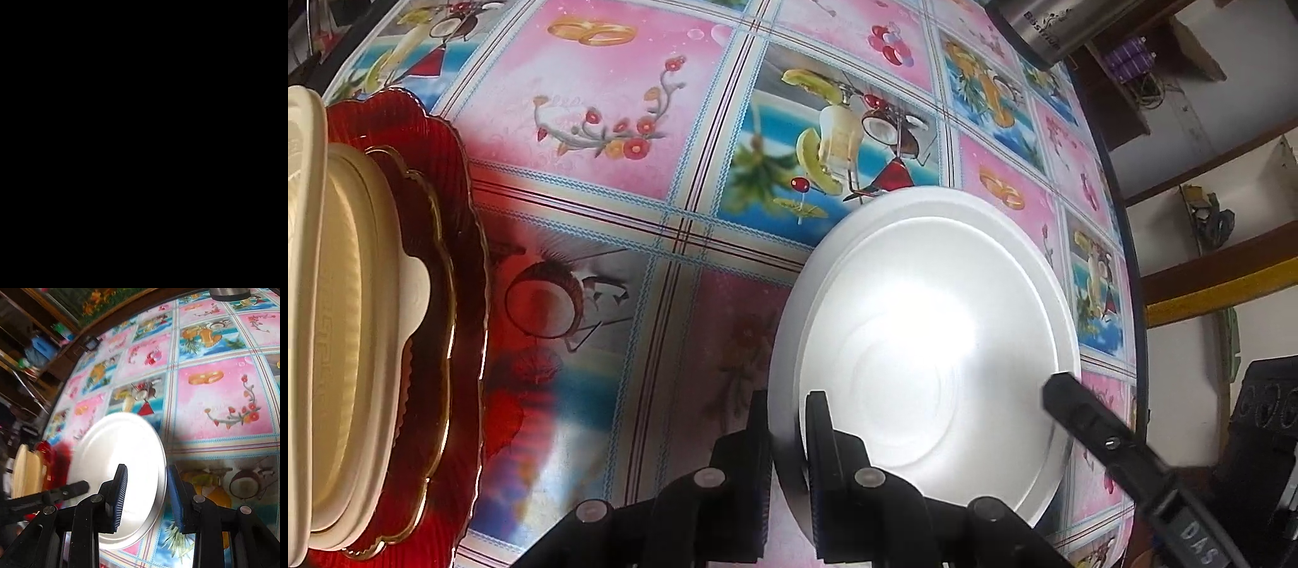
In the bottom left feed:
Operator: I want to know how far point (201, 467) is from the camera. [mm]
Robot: Point (201, 467) lies at roughly 159 mm from the camera.
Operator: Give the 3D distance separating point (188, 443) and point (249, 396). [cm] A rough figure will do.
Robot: As the crow flies, point (188, 443) to point (249, 396) is 10 cm.
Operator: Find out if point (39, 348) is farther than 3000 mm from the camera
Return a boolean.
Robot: False
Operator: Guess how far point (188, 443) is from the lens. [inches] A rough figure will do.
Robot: In this image, the depth of point (188, 443) is roughly 7 in.
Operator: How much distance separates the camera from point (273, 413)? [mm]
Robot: Measured from the camera, point (273, 413) is 132 mm away.
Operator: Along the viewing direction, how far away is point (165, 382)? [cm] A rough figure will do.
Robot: From the viewpoint of this photo, point (165, 382) is 25 cm away.
